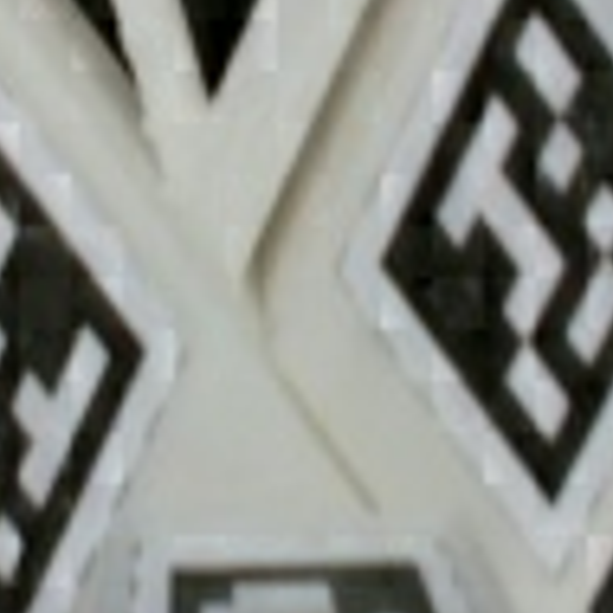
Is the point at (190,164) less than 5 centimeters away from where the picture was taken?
no
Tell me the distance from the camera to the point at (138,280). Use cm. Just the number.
10.9
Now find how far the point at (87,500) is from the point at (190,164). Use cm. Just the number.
2.5
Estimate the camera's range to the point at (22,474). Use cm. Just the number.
11.0
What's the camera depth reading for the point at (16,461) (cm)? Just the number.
11.0
